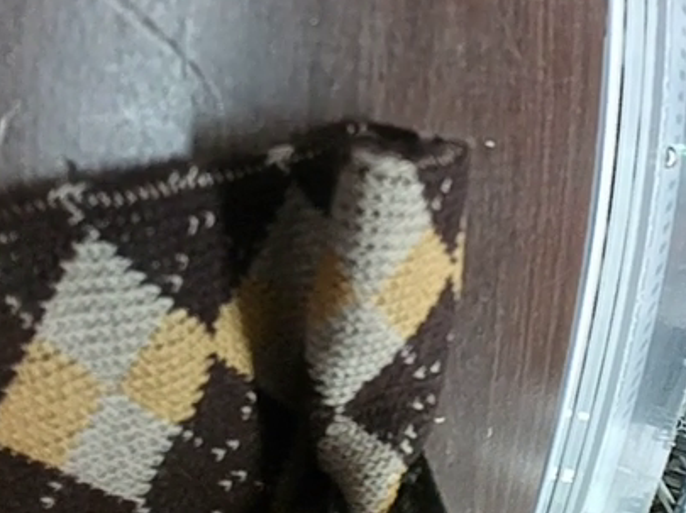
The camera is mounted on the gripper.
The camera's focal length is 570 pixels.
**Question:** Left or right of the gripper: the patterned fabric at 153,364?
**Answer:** left

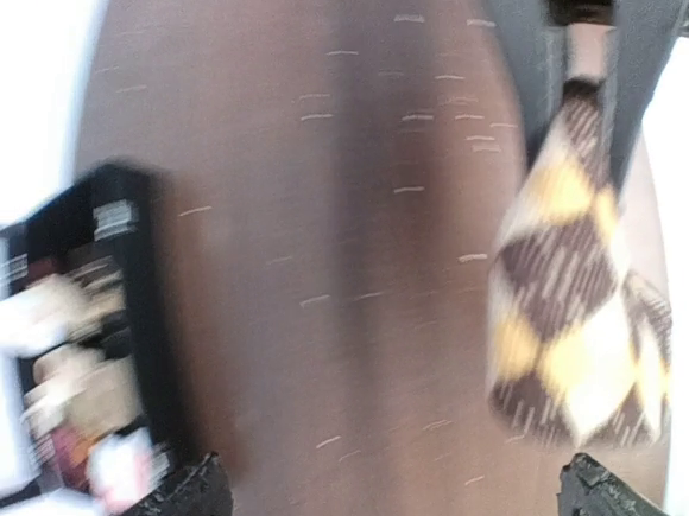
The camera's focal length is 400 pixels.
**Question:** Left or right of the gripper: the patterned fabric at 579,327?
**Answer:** right

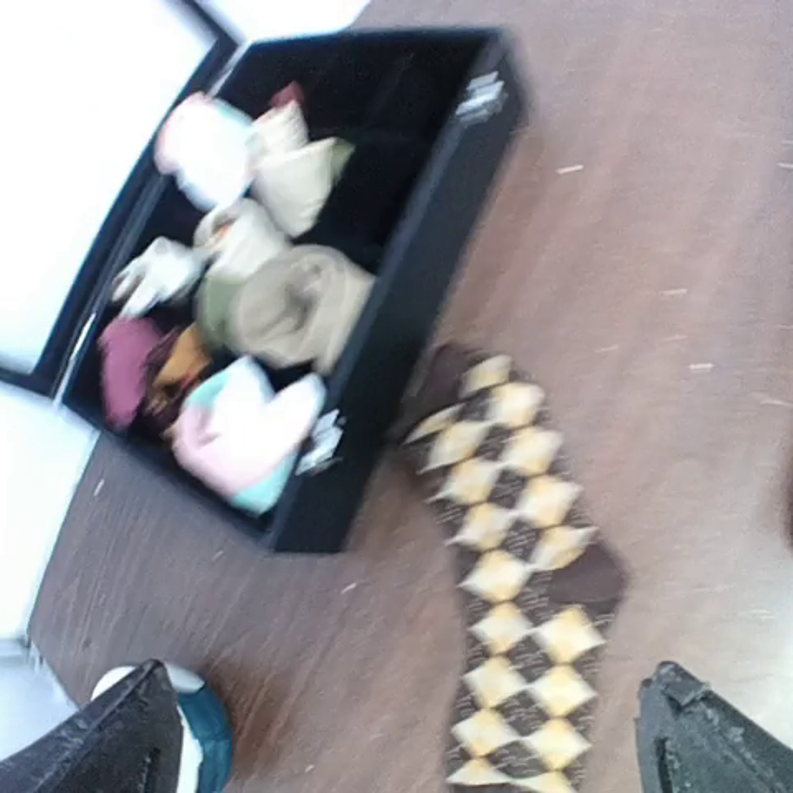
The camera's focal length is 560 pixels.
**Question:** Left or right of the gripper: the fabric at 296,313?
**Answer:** left

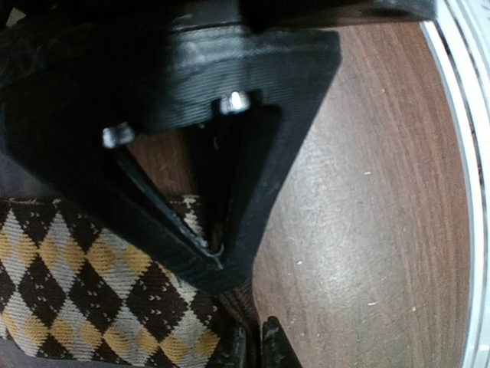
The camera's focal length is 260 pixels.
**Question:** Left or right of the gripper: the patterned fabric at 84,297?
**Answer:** left

